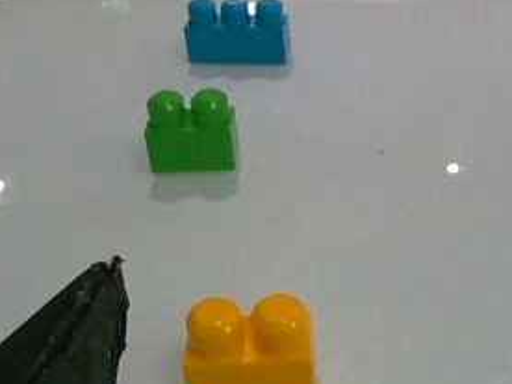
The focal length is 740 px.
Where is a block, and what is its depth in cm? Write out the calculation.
Location: (247, 357)
Opposite edges: (185, 358), (315, 351)
Size in the image = sqrt((315 - 185)^2 + (358 - 351)^2) = 130 px
True size ≈ 6.3 cm
Depth = focal length * true size / size in the image = 740 * 6.3 / 130 = 35.9 cm
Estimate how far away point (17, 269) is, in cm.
47.7
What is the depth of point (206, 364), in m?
0.355
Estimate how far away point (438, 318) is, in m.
0.429
